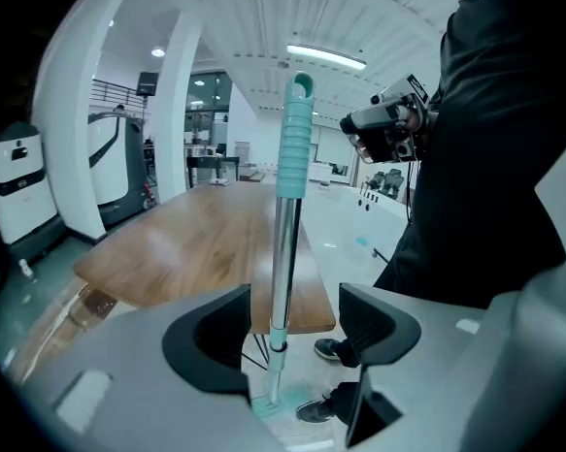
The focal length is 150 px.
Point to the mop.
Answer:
(283, 247)

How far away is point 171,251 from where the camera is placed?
29.7 centimetres

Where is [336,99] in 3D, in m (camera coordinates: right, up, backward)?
(1.493, 3.654, -3.180)

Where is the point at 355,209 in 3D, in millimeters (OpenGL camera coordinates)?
(1196, 255, -2223)

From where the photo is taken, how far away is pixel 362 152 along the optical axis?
22.2 cm

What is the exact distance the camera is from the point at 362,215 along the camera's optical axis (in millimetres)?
2052

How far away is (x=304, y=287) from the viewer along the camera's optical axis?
0.865 ft

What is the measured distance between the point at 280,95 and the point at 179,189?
4.11m

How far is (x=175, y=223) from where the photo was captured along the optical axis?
0.41m

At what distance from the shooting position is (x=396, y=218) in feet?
4.88

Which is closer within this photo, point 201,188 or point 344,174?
point 201,188

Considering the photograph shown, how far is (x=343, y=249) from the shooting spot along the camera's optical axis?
2.00 metres

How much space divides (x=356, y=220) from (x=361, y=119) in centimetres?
232.7

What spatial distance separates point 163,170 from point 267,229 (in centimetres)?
157.3

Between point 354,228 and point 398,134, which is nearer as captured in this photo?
point 398,134

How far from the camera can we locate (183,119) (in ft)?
3.87

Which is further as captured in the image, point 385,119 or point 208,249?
point 208,249

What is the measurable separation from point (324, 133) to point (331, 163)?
1.34 metres
